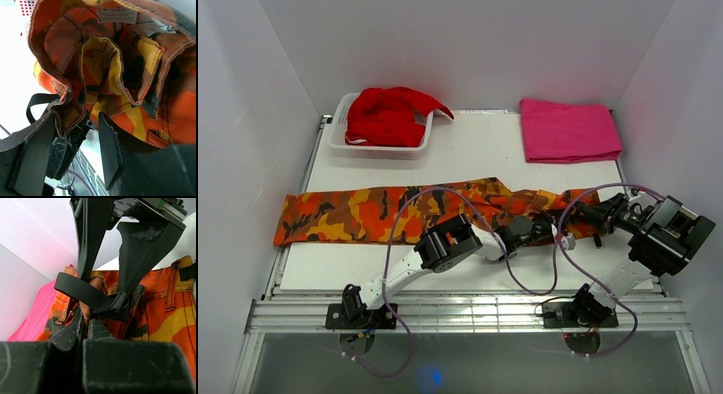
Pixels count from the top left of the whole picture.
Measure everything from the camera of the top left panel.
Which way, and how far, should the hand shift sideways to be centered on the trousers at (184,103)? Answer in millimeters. 74 millimeters right
